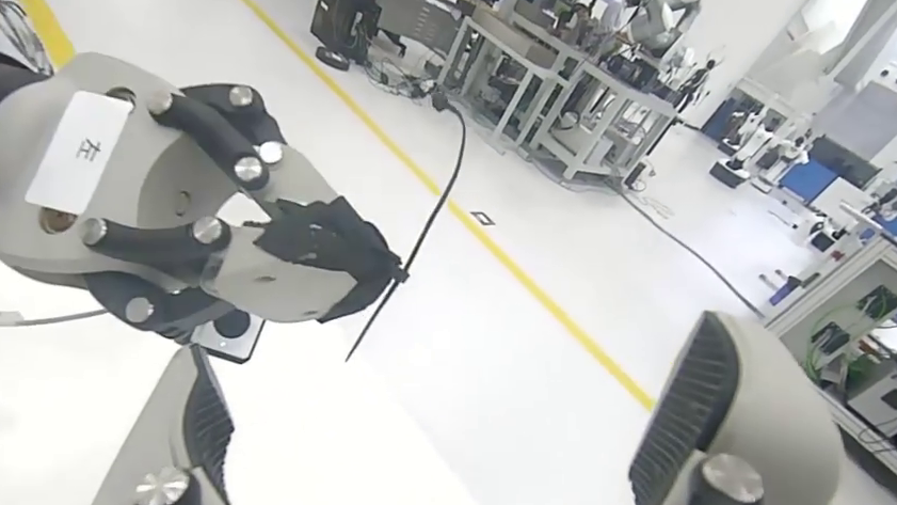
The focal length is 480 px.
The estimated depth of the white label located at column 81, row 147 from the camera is 6 inches.
